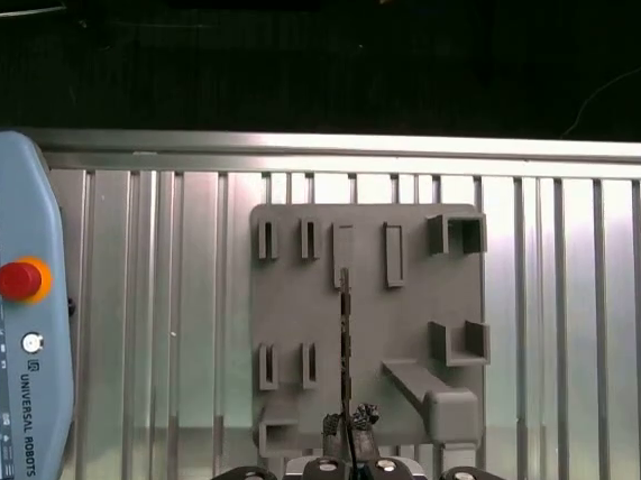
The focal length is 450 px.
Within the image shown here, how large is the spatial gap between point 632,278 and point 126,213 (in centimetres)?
47.8

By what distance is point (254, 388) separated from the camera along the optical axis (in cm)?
39.1

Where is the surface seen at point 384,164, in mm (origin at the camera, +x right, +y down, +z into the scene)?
(59, -70, 415)

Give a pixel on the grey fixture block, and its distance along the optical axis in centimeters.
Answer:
[410, 308], 40.0 centimeters

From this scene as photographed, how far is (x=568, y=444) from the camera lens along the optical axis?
0.408m

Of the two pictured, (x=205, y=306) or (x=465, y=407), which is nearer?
(x=465, y=407)

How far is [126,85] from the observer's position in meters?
1.182

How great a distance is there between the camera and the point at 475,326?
0.382m

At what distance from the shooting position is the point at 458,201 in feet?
1.366

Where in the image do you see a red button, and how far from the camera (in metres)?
(20,279), 0.329 metres

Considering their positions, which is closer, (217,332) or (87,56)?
(217,332)

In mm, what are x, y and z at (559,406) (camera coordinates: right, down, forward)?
(223, 156, 410)

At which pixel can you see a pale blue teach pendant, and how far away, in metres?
(7,331), 0.345 metres

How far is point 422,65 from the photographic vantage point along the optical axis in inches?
49.06

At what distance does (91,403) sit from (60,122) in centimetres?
103.3

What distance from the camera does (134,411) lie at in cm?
38.6

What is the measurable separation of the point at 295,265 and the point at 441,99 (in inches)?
39.69

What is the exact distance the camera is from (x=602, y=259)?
16.63 inches

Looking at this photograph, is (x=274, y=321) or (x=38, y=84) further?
(x=38, y=84)

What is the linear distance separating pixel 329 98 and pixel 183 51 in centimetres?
41.1
